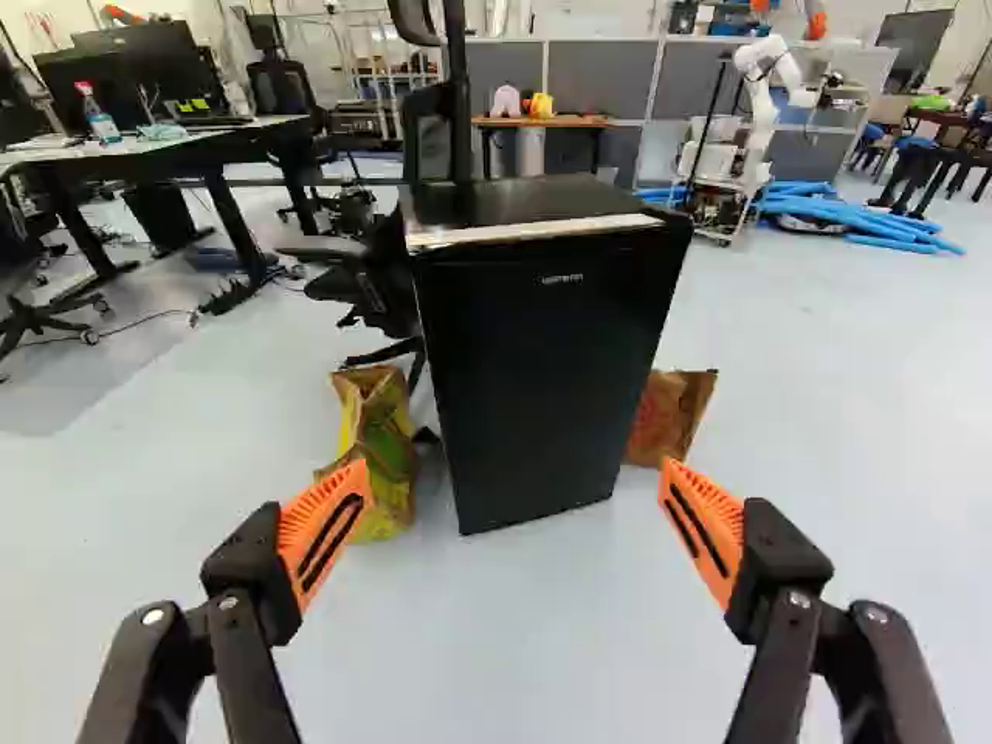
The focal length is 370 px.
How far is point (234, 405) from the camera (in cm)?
144.9
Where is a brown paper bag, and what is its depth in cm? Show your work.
Location: (676, 396)
Edge pixels: (647, 466), (685, 372)
Span in pixels = sqrt((685 - 647)**2 + (466 - 372)**2) = 101 px
Physical span ~ 32.4 cm
Distance = focal length * physical span / span in pixels = 370 * 32.4 / 101 = 118.7 cm
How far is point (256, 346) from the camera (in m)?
1.758
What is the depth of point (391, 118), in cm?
462.3
